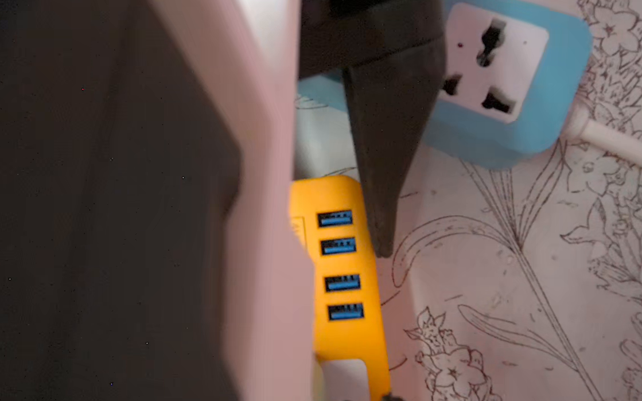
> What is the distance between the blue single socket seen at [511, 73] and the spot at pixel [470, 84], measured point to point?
It's about 0.5 in.
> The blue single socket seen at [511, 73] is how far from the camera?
Roughly 5.7 in.
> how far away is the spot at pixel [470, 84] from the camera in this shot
Maybe 5.8 in.
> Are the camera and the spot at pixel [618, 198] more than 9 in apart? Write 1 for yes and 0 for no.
0
